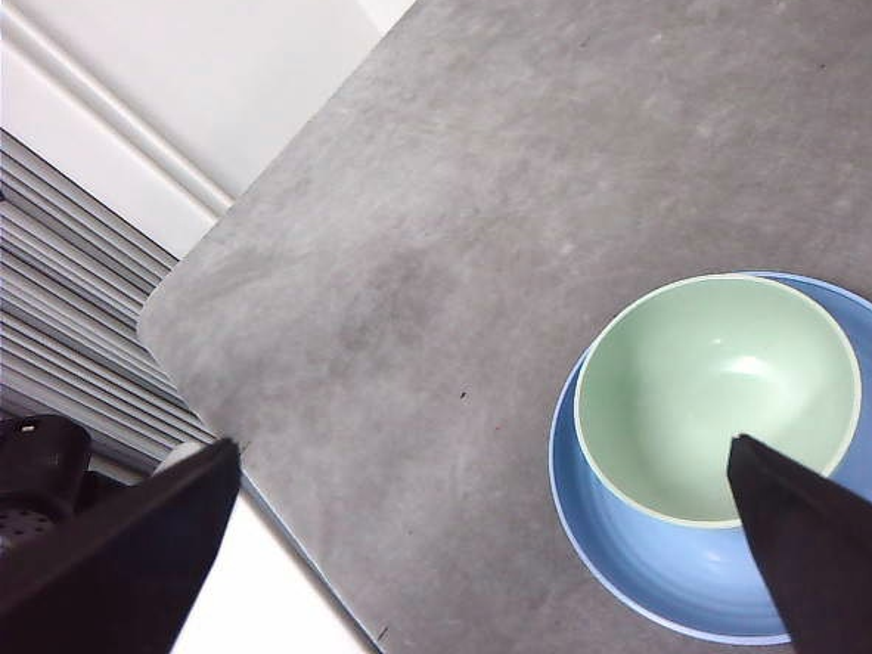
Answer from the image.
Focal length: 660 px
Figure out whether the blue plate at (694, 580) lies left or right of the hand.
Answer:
right
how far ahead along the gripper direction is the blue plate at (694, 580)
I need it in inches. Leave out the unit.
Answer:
6
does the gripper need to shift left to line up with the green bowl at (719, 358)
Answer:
No
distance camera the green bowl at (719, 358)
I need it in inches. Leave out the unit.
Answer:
15
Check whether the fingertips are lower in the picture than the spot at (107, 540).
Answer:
No
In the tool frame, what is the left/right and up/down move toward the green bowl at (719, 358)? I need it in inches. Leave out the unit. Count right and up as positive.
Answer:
5, -4
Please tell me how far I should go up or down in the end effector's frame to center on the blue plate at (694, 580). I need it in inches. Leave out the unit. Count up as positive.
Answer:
-7
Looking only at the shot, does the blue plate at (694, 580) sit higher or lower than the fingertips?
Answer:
Lower
